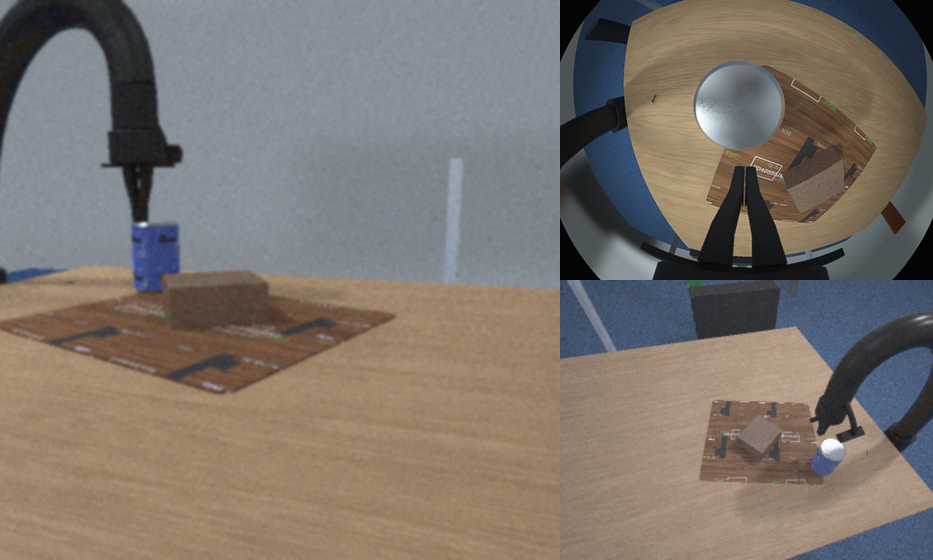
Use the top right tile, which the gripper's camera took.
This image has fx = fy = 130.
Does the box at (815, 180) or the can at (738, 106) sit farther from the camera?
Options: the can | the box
the box
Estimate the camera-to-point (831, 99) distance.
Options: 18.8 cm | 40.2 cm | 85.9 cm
18.8 cm
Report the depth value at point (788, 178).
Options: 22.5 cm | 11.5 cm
22.5 cm
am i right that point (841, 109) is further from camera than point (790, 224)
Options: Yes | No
No
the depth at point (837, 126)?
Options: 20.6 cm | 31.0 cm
20.6 cm
